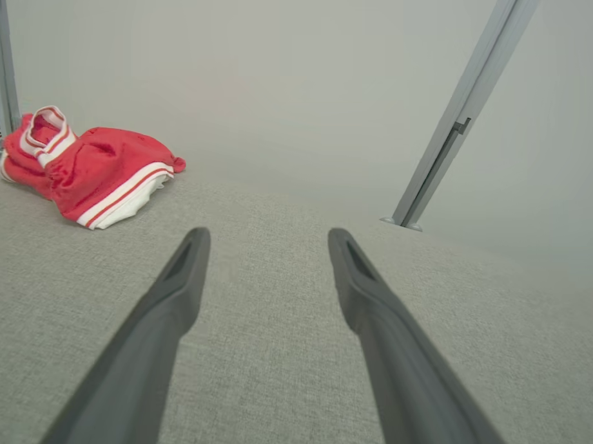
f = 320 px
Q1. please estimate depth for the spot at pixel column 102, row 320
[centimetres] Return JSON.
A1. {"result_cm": 21.3}

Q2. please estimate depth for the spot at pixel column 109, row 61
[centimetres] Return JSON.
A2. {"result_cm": 66.1}

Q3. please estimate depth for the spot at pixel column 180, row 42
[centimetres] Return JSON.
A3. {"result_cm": 63.0}

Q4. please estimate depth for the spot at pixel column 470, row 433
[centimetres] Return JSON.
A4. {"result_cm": 5.2}

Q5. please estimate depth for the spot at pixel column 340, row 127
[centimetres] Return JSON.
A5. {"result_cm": 68.5}

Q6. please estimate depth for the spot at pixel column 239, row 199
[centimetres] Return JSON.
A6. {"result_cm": 41.4}

